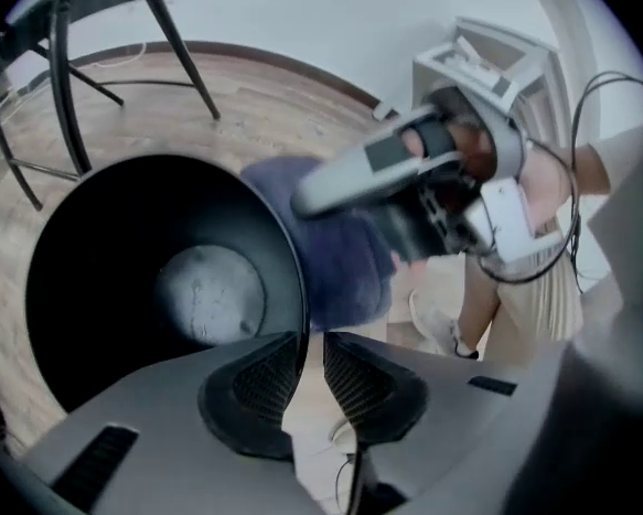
The distance from the camera to the point at (189, 248) is 11.8 centimeters.
Relative to the camera, the point at (365, 190) sits at a depth of 8.3 centimeters.
In the comparison between the point at (433, 220) and the point at (389, 172), the closer to the camera is the point at (389, 172).
The distance from the camera to the point at (342, 395) is 6.8 centimeters.
Judging by eye, the point at (299, 232) is 10.6 centimeters from the camera.
